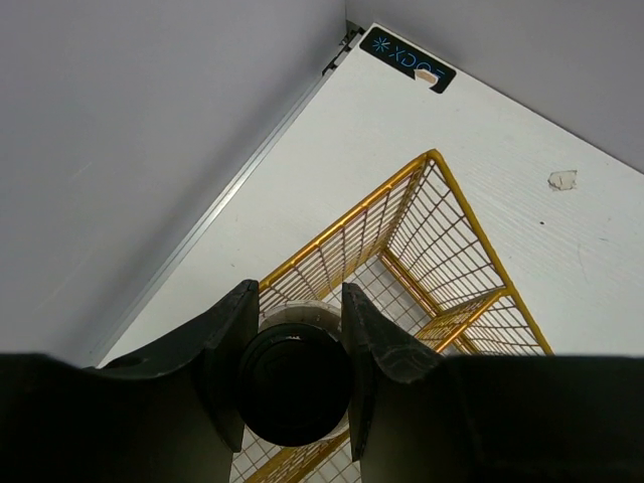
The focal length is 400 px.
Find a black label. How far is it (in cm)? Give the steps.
Location: (408, 58)
Endpoints: (365, 35), (449, 83)
Size in pixels = √((449 − 365)² + (83 − 35)²) = 97 px
True size ≈ 11.2 cm
Distance from the camera = focal length × true size / size in pixels = 400 × 11.2 / 97 = 46.2 cm
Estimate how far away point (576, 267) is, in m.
0.38
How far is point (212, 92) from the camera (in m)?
0.36
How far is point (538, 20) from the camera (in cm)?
33.3
